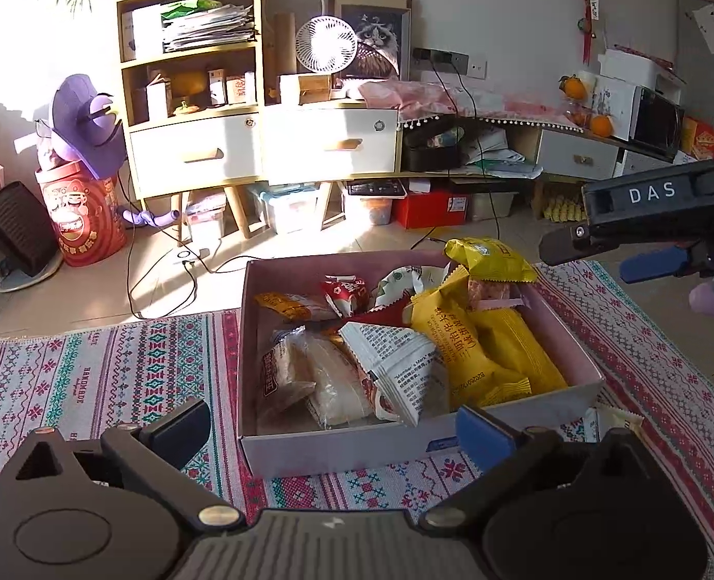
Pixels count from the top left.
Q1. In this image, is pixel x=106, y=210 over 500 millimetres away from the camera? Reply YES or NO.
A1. YES

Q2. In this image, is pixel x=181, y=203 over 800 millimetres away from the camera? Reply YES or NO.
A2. YES

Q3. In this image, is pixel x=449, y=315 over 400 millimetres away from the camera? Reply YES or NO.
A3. NO

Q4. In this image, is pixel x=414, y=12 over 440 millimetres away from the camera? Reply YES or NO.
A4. YES

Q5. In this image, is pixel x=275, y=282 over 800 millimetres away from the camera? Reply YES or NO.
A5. NO

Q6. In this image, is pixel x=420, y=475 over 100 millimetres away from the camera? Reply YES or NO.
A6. YES

